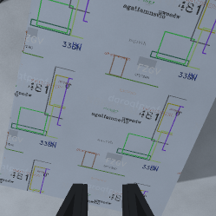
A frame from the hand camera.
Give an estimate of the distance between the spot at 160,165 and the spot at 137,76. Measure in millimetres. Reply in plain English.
Taking depth into account, the spot at 160,165 and the spot at 137,76 are 71 millimetres apart.

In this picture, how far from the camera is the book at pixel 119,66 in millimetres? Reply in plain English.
The distance between the lens and the book at pixel 119,66 is 231 millimetres.

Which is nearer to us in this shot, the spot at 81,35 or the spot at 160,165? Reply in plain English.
Of the spot at 160,165 and the spot at 81,35, the one nearer the lens is the spot at 81,35.

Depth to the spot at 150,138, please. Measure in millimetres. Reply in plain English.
The scene depth at the spot at 150,138 is 257 millimetres.

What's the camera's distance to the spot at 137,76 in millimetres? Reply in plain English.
From where the picture was taken, the spot at 137,76 is about 235 millimetres away.

